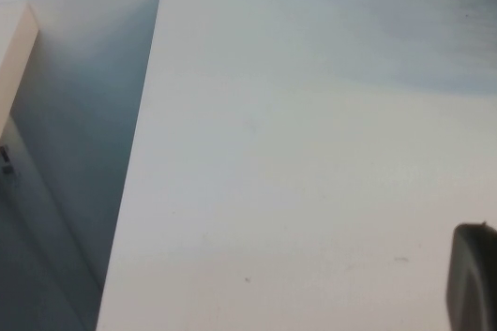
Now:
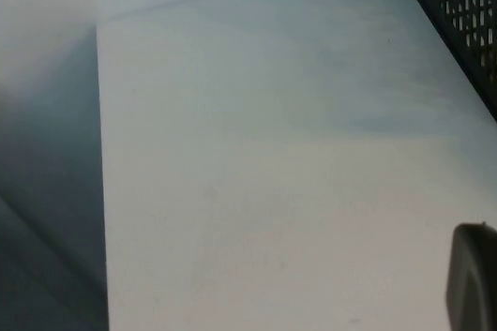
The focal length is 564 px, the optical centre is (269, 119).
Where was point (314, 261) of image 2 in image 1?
[362, 199]
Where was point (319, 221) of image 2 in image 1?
[371, 164]
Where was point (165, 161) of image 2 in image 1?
[209, 97]
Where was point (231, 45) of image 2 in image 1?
[295, 11]
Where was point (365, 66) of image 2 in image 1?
[439, 36]
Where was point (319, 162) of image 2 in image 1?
[378, 112]
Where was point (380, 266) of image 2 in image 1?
[440, 211]
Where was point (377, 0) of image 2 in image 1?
out of view
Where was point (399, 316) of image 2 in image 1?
hidden
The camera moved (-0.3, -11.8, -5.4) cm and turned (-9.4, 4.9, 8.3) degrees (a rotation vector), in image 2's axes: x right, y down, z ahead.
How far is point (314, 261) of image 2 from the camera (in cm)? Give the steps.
Match in image 1: (362, 199)
Lens distortion: small
Without the rotation = (362, 199) rotated by (9.4, -4.9, -8.3) degrees = (316, 95)
Parallax in y = 95 - 261 = -166 px
Pixels from centre = 95 - 119 = -24 px
Depth = (focal length * move down - pixels from centre * move ahead) / parallax = (564 * (-11.8) - (-24) * (-5.4)) / (-166) = (-6655.2 - 129.6) / (-166) = -6784.8 / (-166) = 40.9 cm
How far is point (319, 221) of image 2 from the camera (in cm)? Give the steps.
Match in image 1: (371, 164)
Lens distortion: small
Without the rotation = (371, 164) rotated by (9.4, -4.9, -8.3) degrees = (321, 60)
Parallax in y = 60 - 221 = -161 px
Pixels from centre = 60 - 119 = -59 px
Depth = (focal length * move down - pixels from centre * move ahead) / parallax = (564 * (-11.8) - (-59) * (-5.4)) / (-161) = (-6655.2 - 318.6) / (-161) = -6973.8 / (-161) = 43.3 cm
